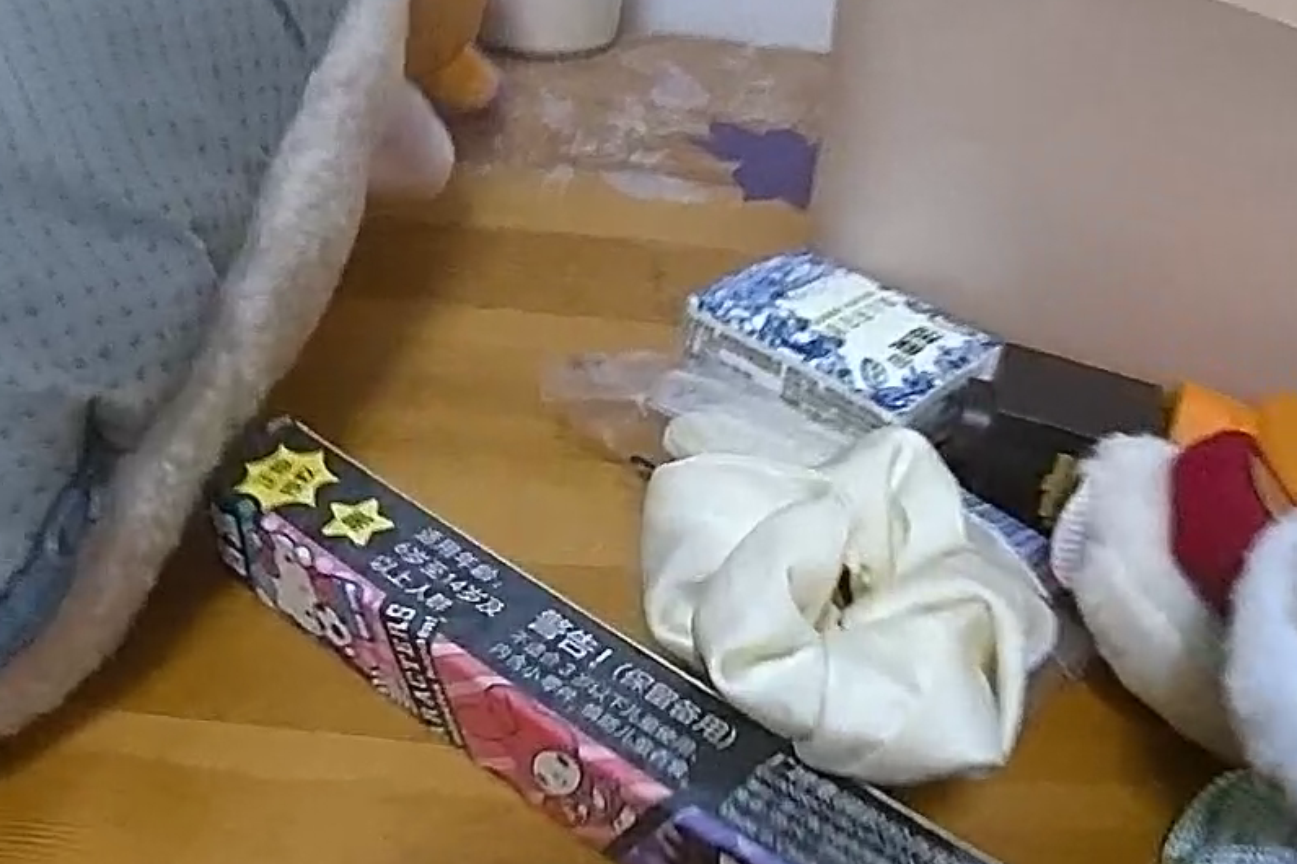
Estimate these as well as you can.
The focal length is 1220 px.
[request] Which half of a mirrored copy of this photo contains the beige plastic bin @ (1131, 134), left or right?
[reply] left
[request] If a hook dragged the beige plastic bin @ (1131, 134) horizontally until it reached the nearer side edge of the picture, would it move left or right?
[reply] right
